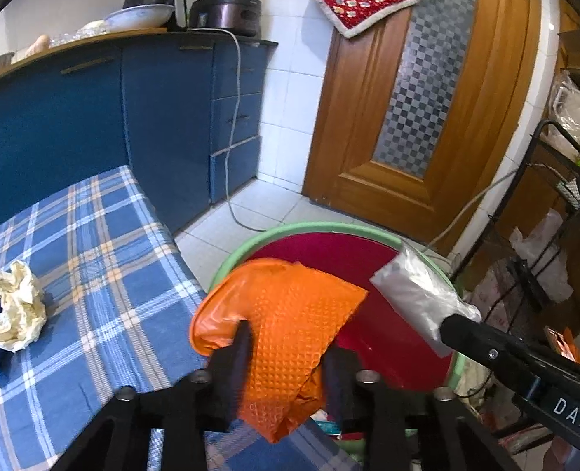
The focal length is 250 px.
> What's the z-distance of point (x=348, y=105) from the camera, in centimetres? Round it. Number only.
97
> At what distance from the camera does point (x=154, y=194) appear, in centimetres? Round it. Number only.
78
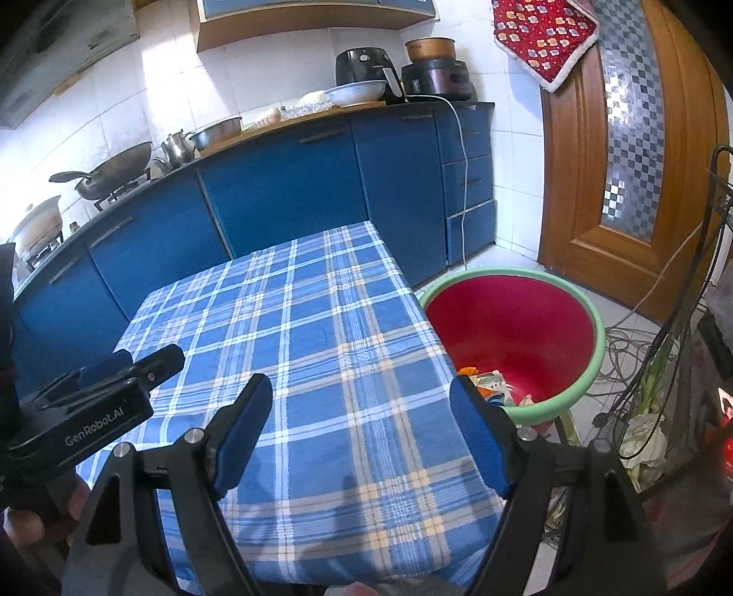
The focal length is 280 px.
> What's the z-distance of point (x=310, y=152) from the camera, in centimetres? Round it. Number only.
73
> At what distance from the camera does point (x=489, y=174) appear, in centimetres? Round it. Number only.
119
